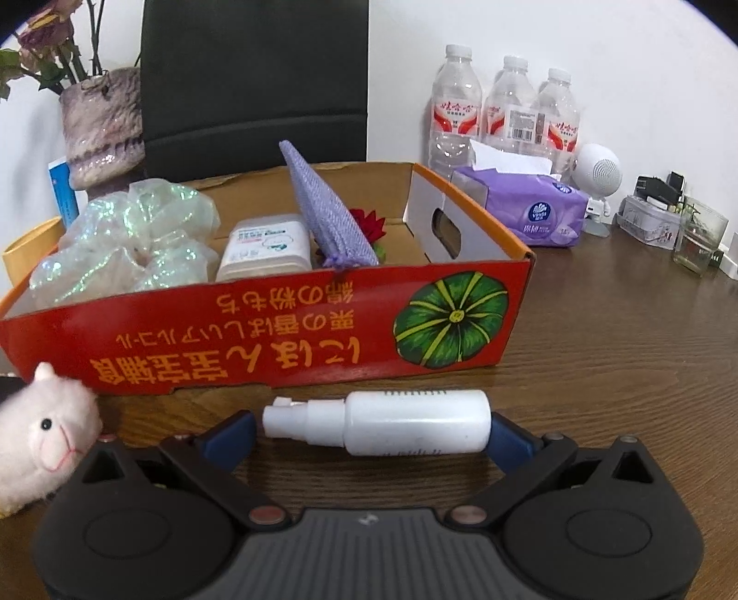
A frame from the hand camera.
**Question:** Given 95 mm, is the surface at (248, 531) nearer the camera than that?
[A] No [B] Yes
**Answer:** B

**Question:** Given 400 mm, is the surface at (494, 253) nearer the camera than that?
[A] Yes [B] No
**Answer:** A

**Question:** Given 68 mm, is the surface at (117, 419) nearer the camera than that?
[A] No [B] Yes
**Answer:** A

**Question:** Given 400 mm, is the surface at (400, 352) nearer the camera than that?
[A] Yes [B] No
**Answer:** A

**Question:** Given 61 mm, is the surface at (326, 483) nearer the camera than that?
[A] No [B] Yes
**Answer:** A

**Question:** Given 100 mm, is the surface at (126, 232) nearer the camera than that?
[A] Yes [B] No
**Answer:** B

